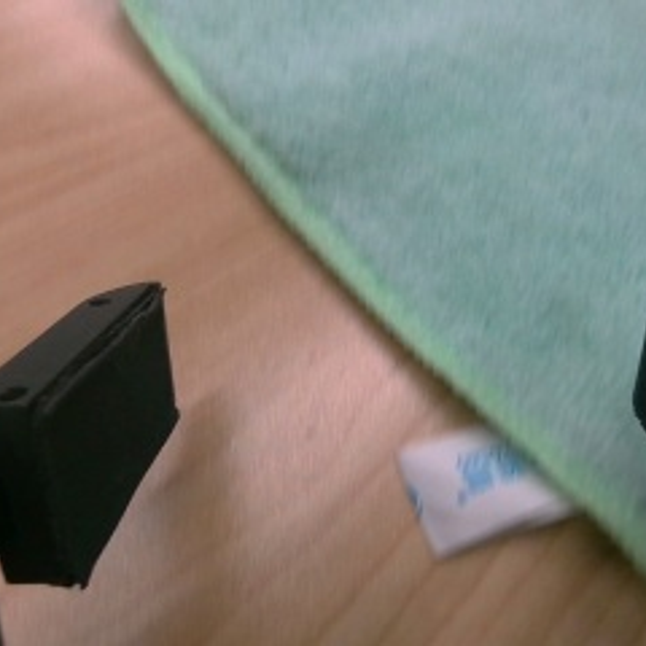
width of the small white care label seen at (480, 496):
2.4 cm
